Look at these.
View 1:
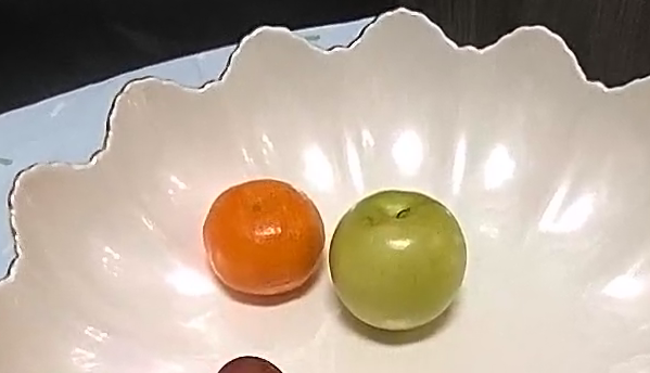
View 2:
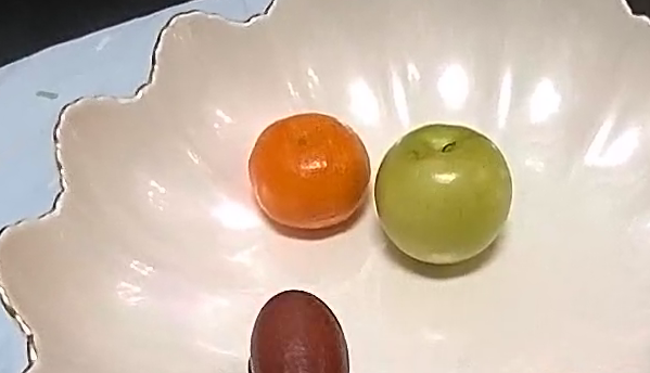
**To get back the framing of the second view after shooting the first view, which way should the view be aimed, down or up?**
down

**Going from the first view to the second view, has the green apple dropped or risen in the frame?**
risen

